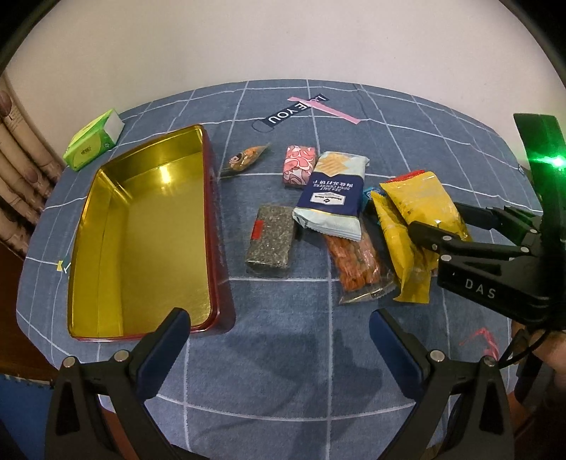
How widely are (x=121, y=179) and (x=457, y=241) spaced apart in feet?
1.296

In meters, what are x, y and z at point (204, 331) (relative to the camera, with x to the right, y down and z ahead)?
(-0.051, 0.060, 0.136)

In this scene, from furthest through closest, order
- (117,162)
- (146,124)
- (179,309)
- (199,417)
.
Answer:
(146,124) → (117,162) → (199,417) → (179,309)

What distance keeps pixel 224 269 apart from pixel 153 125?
1.155ft

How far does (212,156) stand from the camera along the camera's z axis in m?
0.239

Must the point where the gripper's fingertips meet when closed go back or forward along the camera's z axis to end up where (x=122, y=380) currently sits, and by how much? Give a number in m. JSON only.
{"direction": "back", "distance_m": 0.082}

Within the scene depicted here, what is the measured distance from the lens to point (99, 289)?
0.621 feet

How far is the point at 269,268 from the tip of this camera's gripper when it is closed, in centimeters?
5.0

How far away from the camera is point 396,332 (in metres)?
0.079

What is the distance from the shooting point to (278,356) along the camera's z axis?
0.162m

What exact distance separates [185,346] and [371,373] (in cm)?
16.5

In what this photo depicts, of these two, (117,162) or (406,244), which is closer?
(406,244)

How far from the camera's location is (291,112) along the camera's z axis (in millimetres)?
302

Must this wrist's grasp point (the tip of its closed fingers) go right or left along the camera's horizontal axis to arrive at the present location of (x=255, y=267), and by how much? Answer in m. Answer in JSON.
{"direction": "left", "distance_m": 0.020}

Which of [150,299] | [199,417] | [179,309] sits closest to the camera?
[179,309]

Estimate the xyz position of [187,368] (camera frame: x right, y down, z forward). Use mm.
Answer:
(-82, 111, 158)

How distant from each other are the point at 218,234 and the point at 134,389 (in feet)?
0.507

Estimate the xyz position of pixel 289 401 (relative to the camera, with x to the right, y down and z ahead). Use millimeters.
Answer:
(9, 128, 144)

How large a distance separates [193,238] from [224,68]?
39.4 centimetres

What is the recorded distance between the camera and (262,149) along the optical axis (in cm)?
24.5

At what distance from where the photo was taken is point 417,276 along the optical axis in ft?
0.505

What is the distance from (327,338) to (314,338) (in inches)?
0.42

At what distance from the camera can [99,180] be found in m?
0.219

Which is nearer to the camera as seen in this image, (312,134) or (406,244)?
(406,244)

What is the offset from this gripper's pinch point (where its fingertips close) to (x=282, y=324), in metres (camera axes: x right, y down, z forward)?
(0.003, 0.033, 0.044)

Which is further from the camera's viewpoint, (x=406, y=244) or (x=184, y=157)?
(x=184, y=157)

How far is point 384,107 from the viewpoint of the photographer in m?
0.310
